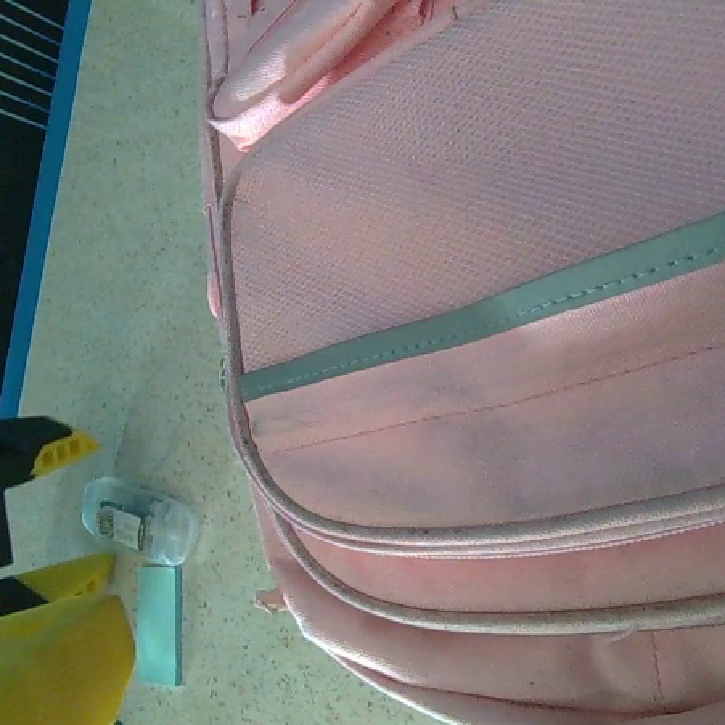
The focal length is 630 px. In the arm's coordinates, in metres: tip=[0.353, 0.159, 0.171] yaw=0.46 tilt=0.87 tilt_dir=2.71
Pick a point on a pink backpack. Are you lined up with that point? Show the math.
Pink backpack: at (579, 280)
Spot straight below the gripper: (645, 571)
Gap right in the image: about -0.002 m
Gap up in the image: about 0.070 m
Image right, in the arm's axes = (cos(yaw), sin(yaw)) = (cos(0.46), sin(0.46)) = (0.896, 0.444)
Image up, in the arm's axes = (-sin(yaw), cos(yaw)) = (-0.444, 0.896)
Move = gap right * image right + gap up * image up = -0.002 * (0.896, 0.444) + 0.070 * (-0.444, 0.896) = (-0.033, 0.062) m
Goal = tip + move = (0.353, 0.159) + (-0.033, 0.062) = (0.320, 0.221) m
Length of the move = sqrt((-0.033)^2 + 0.062^2) = 0.070 m
Lined up (within 0.02 m)? 0.070 >= 0.02, so no
